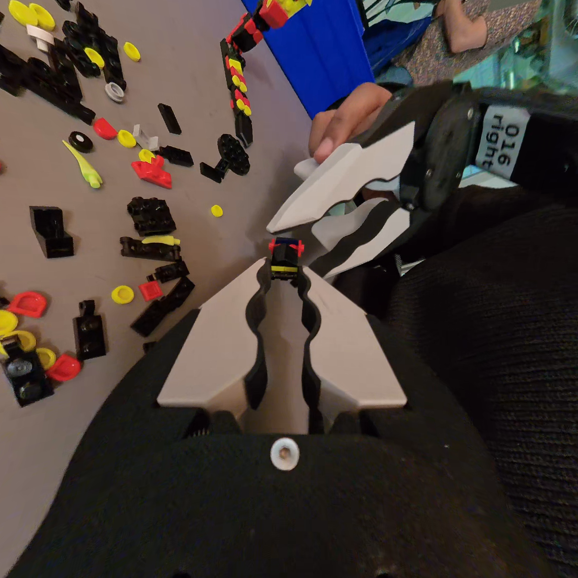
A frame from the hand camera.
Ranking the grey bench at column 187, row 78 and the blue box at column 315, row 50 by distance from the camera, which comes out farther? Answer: blue box
